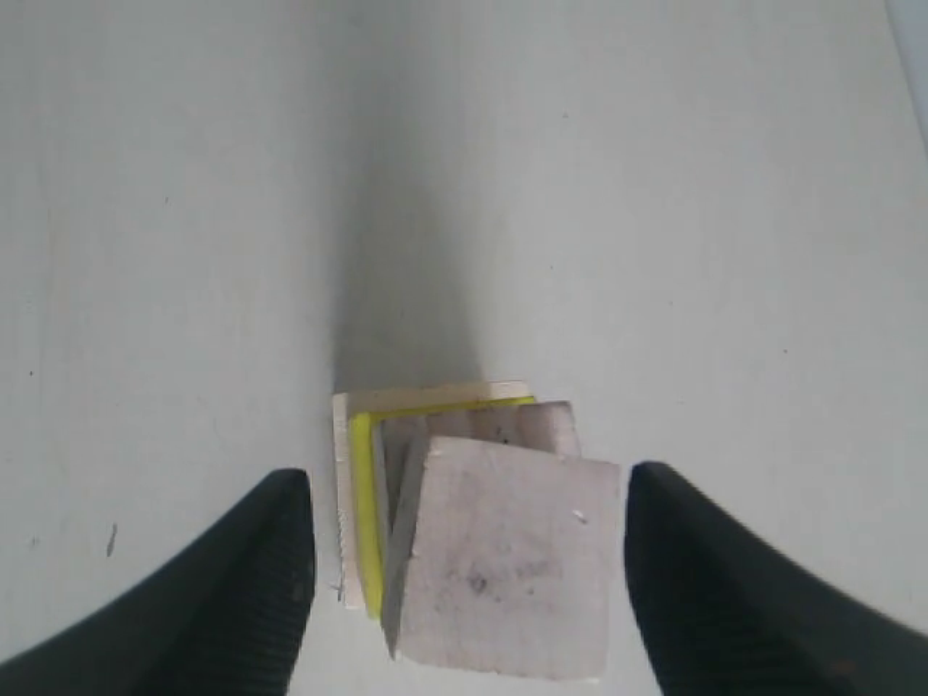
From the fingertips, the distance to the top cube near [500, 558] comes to 2.0 centimetres.
